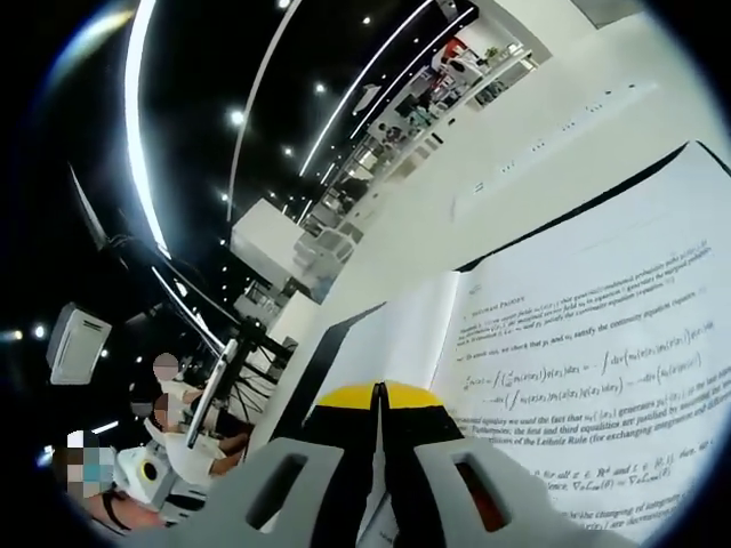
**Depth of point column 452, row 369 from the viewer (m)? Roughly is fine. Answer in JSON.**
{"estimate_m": 0.11}

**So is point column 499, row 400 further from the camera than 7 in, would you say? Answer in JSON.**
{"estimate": false}

